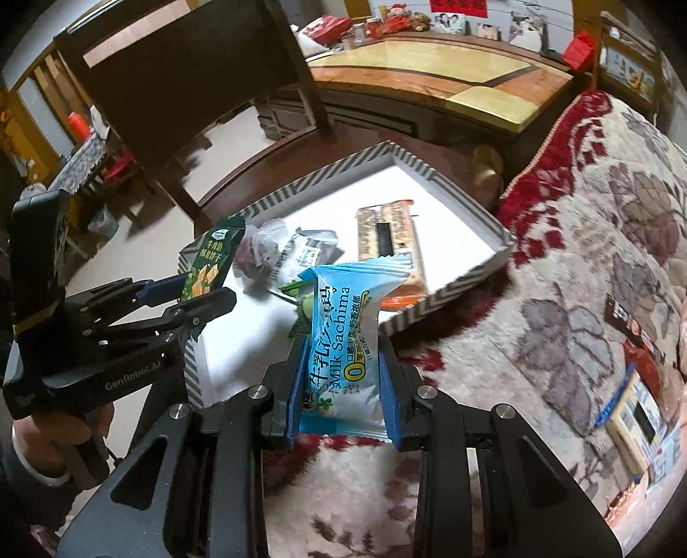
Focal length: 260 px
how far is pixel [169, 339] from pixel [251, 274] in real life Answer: Around 15.4 cm
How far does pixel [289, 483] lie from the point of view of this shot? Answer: Around 18.2 cm
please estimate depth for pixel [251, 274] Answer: Around 26.0 cm
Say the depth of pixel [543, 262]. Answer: Around 22.6 cm
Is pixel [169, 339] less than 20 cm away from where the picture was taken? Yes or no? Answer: Yes
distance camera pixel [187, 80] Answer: Around 28.4 cm
